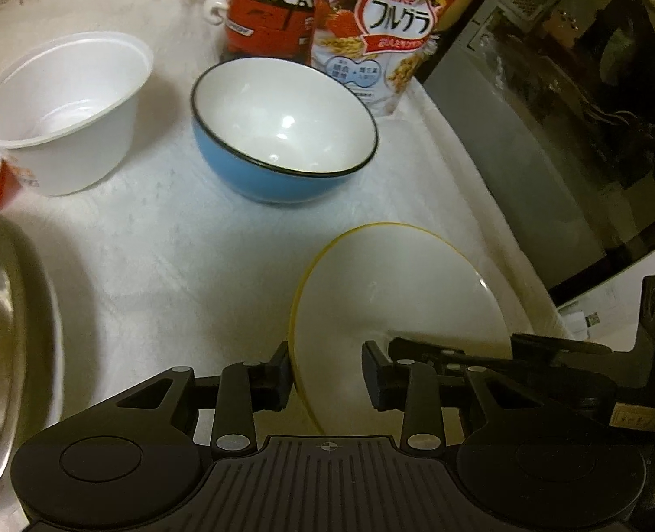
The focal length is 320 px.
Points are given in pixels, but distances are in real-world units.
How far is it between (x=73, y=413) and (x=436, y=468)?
194 mm

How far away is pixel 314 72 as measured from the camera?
0.25 metres

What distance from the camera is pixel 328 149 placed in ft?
0.90

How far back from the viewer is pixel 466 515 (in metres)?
0.04

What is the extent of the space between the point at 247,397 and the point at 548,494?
0.242ft

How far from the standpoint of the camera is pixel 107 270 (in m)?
0.18

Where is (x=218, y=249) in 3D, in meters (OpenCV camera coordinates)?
(-0.077, -0.012, 0.220)

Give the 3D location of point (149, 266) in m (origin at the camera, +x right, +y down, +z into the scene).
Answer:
(-0.119, 0.000, 0.193)

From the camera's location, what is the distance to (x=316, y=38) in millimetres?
266

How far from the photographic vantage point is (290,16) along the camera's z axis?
0.24 meters

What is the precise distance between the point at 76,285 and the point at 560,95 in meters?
0.47

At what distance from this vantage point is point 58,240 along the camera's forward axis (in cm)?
17.1

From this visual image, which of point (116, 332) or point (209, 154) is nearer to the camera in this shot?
point (116, 332)

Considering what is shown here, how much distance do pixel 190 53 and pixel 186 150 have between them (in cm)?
16.0

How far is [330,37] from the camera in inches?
10.26

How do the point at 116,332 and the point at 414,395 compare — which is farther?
the point at 116,332

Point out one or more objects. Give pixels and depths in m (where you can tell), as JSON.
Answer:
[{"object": "dark appliance", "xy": [565, 135], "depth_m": 0.248}, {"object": "red-and-black figure mug", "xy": [266, 23], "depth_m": 0.241}, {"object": "steel bowl", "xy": [6, 330]}, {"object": "white plastic bowl", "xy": [67, 110]}, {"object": "red cereal bag", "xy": [370, 40], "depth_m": 0.269}]
